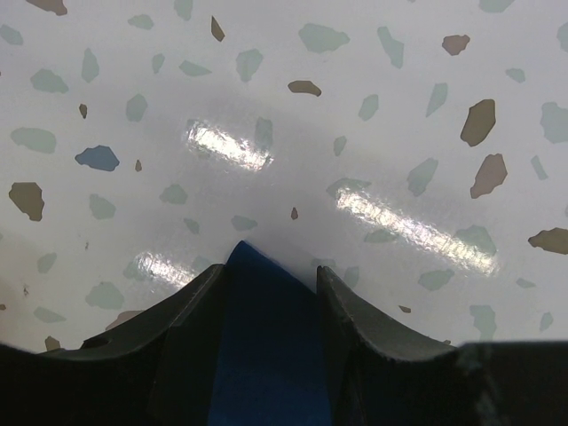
What distance is the spot at pixel (313, 85) from the camera at?
Answer: Around 0.147 m
need distance the spot at pixel (327, 144) to the spot at pixel (179, 98)
Answer: Around 0.067 m
The spot at pixel (442, 146) — depth?
Answer: Around 0.146 m
The spot at pixel (20, 106) — depth?
Answer: Around 0.153 m
Let me know the depth of the spot at pixel (447, 153).
Answer: Around 0.146 m
